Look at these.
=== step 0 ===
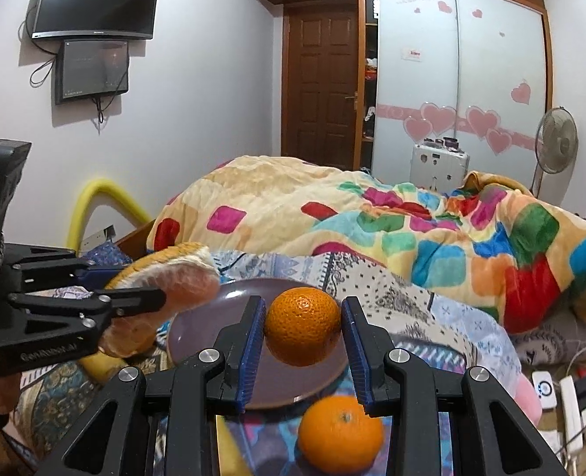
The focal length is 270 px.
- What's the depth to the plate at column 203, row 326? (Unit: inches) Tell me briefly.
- 11.2 in, roughly.
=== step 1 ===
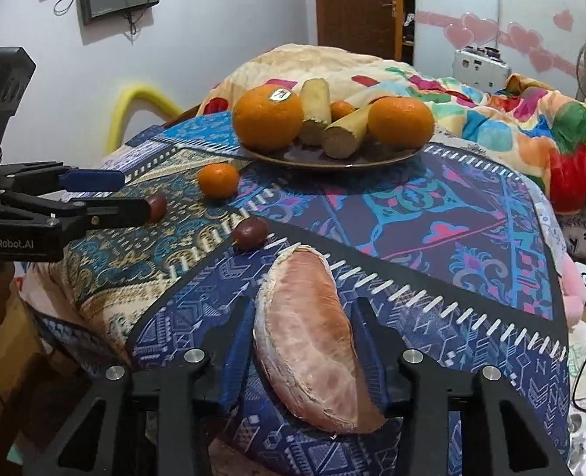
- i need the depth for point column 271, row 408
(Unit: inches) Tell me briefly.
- 3.8 in, roughly.
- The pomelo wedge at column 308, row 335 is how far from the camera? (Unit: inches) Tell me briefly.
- Depth: 4.1 in.
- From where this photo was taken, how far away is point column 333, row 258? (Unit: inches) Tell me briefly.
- Maybe 6.3 in.
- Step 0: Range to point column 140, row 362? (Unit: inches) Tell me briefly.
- Somewhere near 9.3 in.
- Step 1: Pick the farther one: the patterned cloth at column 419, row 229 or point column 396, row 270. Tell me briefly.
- The more distant is the patterned cloth at column 419, row 229.
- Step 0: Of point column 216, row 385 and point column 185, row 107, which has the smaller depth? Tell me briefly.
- Going with point column 216, row 385.
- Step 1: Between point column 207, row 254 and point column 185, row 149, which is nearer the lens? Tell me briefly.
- Should be point column 207, row 254.
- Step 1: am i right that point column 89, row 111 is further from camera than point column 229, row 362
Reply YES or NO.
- YES
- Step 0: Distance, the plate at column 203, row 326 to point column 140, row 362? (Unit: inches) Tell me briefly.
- Roughly 3.4 in in a straight line.
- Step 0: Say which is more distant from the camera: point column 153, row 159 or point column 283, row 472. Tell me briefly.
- Point column 153, row 159 is the more distant one.
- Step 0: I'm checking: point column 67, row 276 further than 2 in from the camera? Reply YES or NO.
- YES
